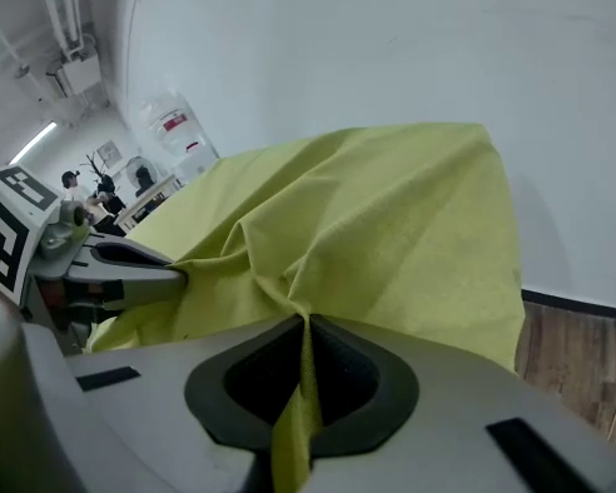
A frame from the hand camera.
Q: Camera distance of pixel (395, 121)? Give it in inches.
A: about 16.4 in
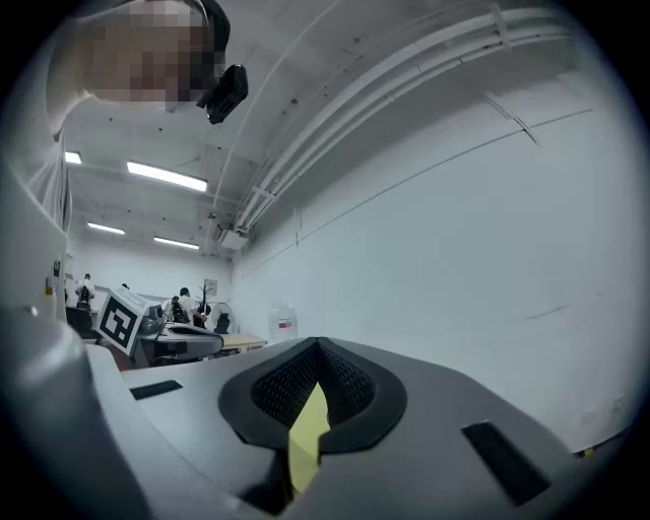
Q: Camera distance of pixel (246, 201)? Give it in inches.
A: about 97.4 in
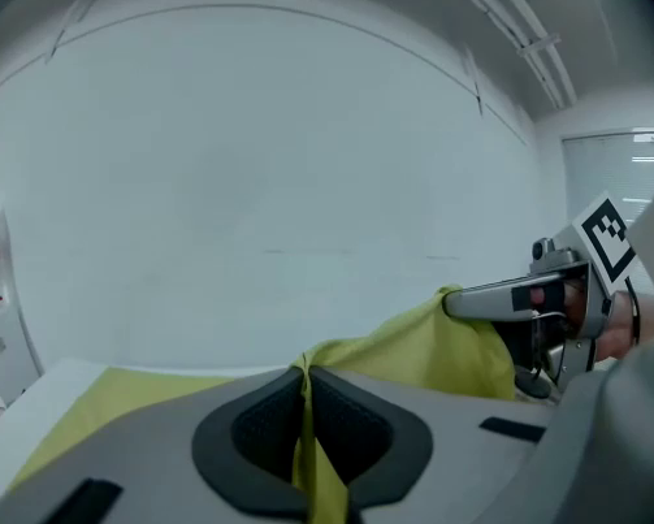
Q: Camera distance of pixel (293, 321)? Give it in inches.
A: about 26.6 in
